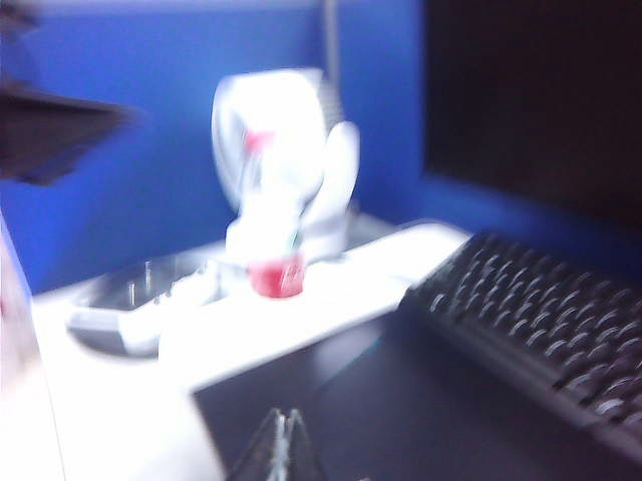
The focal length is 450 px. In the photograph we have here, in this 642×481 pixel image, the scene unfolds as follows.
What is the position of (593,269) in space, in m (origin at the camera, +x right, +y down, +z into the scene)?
(0.270, 0.030, 0.464)

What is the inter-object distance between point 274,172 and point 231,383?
30.9cm

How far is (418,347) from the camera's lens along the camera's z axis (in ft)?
1.460

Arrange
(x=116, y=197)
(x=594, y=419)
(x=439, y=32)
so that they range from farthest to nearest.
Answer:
(x=116, y=197), (x=439, y=32), (x=594, y=419)

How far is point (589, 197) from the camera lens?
0.415m

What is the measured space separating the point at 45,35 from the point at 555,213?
65.5 centimetres

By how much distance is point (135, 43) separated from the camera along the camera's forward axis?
0.657 metres

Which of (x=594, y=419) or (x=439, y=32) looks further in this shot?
(x=439, y=32)

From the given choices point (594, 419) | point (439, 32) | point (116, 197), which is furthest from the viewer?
point (116, 197)

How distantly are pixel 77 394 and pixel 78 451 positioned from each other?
0.256 feet

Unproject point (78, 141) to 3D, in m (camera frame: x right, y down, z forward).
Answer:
(-0.135, -0.053, 0.250)

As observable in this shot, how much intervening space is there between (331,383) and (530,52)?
1.143 feet

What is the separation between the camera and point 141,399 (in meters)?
0.417

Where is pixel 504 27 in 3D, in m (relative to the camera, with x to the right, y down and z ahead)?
(0.166, -0.199, 0.430)

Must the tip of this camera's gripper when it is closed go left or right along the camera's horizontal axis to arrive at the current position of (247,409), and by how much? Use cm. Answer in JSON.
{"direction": "left", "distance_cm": 5.8}

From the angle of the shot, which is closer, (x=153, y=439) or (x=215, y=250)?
(x=153, y=439)

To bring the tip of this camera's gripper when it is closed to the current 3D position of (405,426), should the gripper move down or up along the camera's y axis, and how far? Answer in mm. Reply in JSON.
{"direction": "down", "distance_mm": 109}

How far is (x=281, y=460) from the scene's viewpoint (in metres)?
0.082

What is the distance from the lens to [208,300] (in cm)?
58.1

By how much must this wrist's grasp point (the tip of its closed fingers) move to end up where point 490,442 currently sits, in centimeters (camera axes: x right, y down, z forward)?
(12.9, 11.3, 24.3)

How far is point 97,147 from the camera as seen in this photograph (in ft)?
0.858

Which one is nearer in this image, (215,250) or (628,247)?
(628,247)

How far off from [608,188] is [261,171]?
409 mm

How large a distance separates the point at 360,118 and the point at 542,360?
0.568 m

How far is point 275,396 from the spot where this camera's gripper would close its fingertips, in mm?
318

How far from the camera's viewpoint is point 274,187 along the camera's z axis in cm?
63.9

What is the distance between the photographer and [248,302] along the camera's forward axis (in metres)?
0.551
